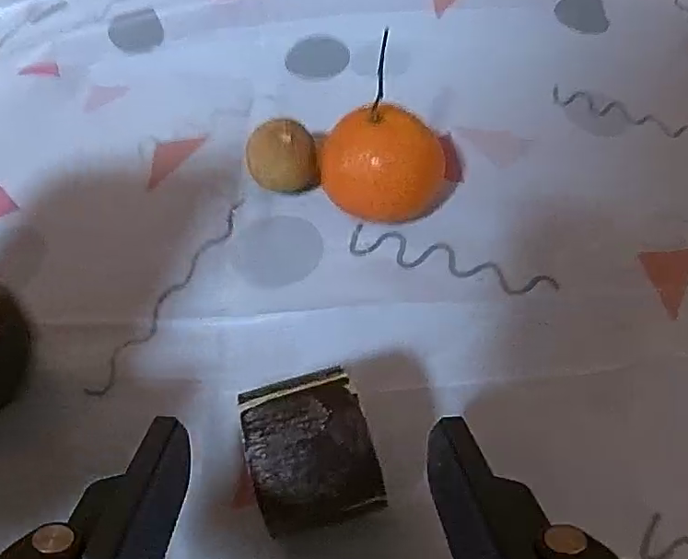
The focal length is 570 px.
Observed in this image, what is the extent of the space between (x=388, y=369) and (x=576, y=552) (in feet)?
0.288

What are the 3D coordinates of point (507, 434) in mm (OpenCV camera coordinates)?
(44, 41, 142)

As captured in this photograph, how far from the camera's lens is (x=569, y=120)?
0.719 ft

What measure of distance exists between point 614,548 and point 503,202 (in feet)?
0.395

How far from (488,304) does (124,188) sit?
0.144 m

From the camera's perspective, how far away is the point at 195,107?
0.789ft

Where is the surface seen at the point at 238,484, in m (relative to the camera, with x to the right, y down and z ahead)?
(-0.027, 0.053, 0.137)

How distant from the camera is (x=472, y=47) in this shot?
9.93 inches

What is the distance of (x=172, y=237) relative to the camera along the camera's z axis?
193 mm

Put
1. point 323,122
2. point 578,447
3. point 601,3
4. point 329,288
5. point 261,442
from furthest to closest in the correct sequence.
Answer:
1. point 601,3
2. point 323,122
3. point 329,288
4. point 578,447
5. point 261,442

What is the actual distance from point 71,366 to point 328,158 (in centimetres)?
10.7

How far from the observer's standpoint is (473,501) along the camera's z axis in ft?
0.292

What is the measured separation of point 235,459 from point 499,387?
74 mm

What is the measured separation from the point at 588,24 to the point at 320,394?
0.245 meters

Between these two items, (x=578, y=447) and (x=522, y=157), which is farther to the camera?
(x=522, y=157)

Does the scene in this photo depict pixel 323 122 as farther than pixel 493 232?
Yes

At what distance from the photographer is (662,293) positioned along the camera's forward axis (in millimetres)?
164

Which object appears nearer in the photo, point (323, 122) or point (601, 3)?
point (323, 122)

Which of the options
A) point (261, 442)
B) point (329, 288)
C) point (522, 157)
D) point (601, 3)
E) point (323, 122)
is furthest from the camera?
point (601, 3)

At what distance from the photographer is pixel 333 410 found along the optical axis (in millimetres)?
115

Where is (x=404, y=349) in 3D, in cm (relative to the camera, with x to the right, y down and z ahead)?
(1.7, 2.0, 16.0)

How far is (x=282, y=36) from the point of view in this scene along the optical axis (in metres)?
0.265

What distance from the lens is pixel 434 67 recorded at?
0.807ft
